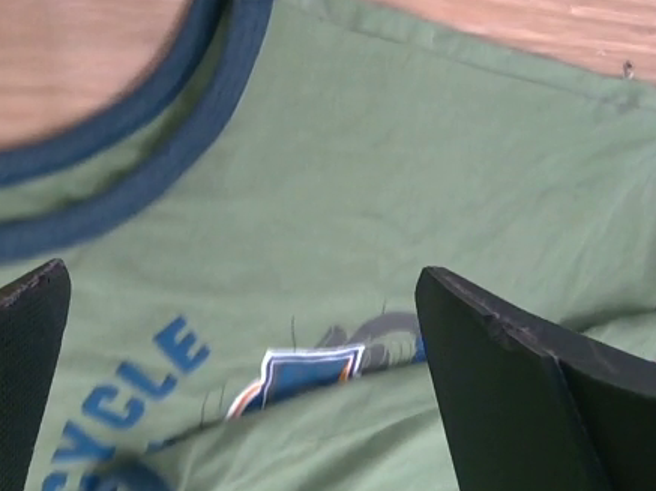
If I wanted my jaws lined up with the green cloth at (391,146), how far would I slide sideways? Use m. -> right by 0.070 metres
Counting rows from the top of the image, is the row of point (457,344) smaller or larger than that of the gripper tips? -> larger
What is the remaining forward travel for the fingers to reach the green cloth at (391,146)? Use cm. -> ~13.2 centimetres
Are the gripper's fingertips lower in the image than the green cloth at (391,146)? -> yes
